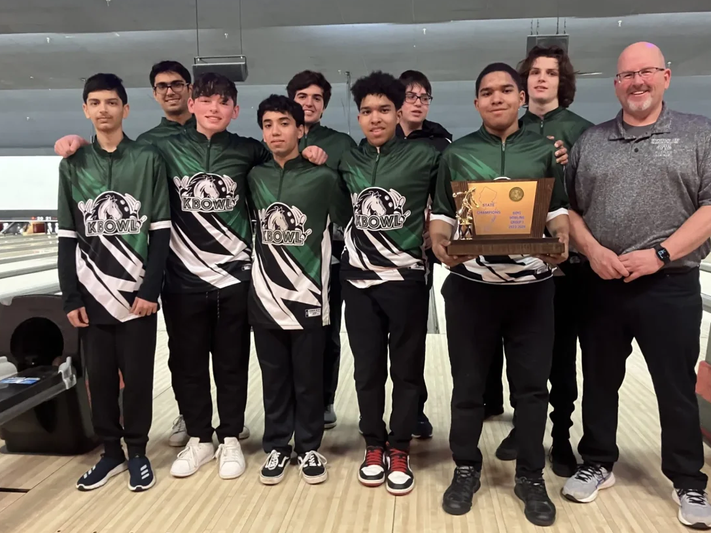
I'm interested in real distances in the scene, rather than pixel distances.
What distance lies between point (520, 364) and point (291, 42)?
19.8 feet

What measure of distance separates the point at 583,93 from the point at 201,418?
9.32 metres

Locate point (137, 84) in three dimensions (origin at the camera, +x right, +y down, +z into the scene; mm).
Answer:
(-3250, -2708, 8402)

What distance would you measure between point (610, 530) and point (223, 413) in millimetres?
1335

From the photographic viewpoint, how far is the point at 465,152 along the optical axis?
5.62 ft

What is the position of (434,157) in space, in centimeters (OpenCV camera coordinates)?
(26, -36, 183)

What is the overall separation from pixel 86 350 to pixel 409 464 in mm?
1191

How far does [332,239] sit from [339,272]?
0.40m

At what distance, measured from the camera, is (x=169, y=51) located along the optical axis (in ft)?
23.3

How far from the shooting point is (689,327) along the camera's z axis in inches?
64.8

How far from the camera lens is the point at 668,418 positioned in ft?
5.59

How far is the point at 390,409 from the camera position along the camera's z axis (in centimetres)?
264

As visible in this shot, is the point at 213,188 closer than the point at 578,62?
Yes

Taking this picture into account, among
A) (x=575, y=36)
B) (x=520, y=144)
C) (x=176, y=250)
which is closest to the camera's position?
(x=520, y=144)

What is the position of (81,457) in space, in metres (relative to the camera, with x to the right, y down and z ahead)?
(-1.04, 0.73, 2.16)

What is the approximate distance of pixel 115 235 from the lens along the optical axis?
1874mm

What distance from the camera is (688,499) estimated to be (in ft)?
5.50

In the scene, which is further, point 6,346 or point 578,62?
point 578,62

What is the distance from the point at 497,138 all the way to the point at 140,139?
1297 mm

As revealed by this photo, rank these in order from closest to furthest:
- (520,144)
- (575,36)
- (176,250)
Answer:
(520,144), (176,250), (575,36)

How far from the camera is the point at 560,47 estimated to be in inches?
75.1

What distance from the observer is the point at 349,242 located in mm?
1911

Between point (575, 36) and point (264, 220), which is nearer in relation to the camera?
point (264, 220)
